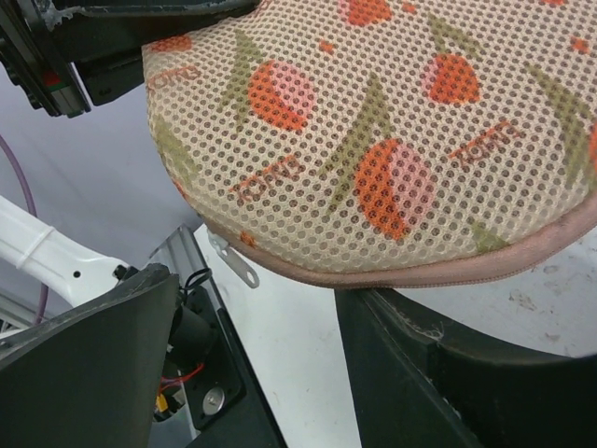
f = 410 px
range offset pixel (187,224) behind pixel (216,105) = 23.9 inches
range offset pixel (411,165) behind pixel (84,309) = 0.9 inches
estimated depth of pixel (256,161) = 4.7 inches
viewer distance to pixel (221,139) = 4.8 inches
pixel (110,29) depth (from camera) = 5.2 inches
range pixel (84,309) to pixel (411,165) = 3.7 inches
